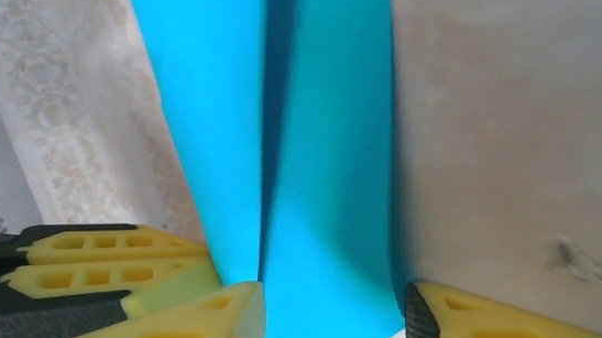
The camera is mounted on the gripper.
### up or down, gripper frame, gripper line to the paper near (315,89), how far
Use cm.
up: 4.2cm

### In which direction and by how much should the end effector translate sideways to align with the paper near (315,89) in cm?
left: 0.5cm

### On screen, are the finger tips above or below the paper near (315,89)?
below

